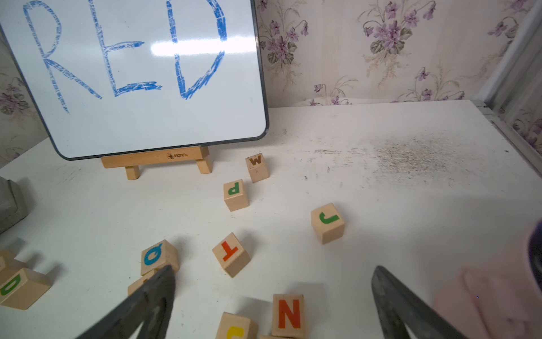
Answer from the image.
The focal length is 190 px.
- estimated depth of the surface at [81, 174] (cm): 43
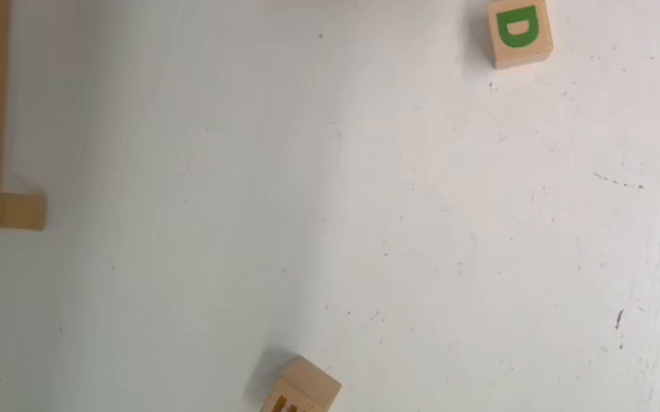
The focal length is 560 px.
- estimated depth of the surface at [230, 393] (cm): 36
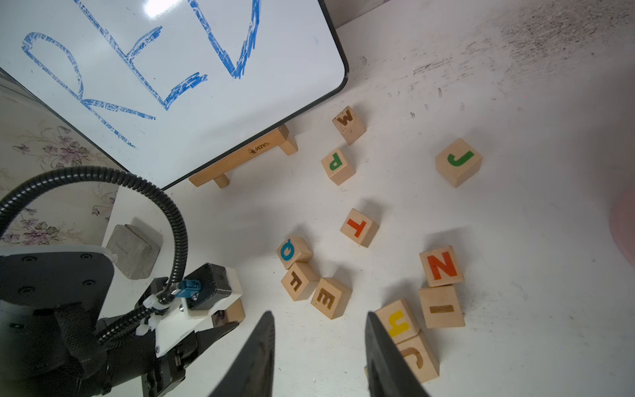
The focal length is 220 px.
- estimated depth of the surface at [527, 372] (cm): 18
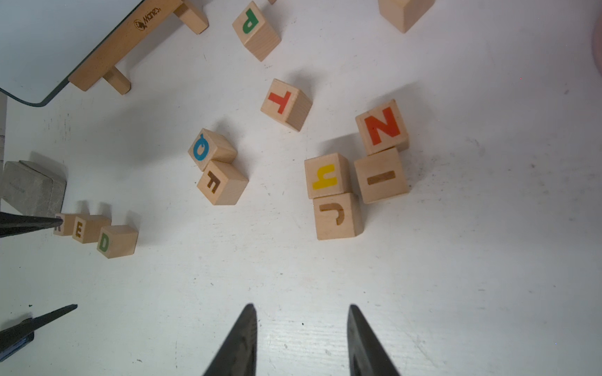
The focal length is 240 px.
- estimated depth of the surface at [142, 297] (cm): 30
